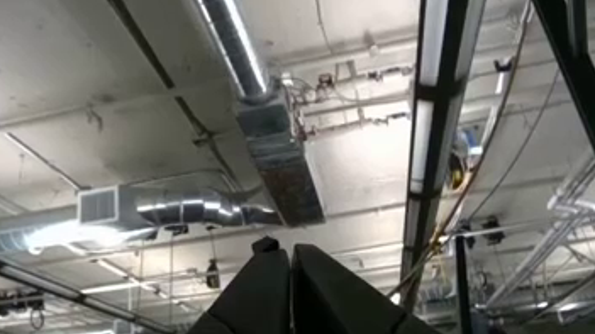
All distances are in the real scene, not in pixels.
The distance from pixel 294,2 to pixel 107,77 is 3 ft.
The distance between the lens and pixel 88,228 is 10 ft.
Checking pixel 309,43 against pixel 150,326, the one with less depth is pixel 309,43.
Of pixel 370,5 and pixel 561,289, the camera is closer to pixel 370,5.
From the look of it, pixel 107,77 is 7 ft from the camera.
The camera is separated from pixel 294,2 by 7 ft.
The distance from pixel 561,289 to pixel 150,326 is 11 ft.
